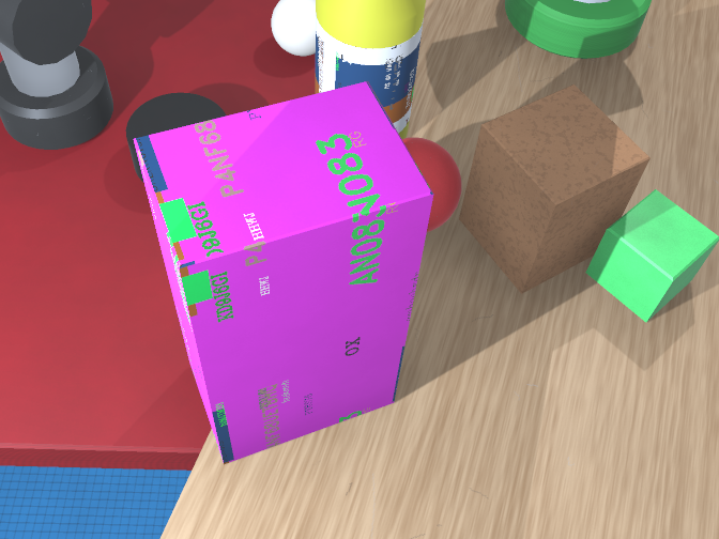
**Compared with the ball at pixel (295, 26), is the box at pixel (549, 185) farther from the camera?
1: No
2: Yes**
1

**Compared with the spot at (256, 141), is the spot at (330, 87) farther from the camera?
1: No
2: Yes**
2

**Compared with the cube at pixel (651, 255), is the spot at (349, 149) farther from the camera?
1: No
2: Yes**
1

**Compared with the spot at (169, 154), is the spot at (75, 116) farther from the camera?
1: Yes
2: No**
1

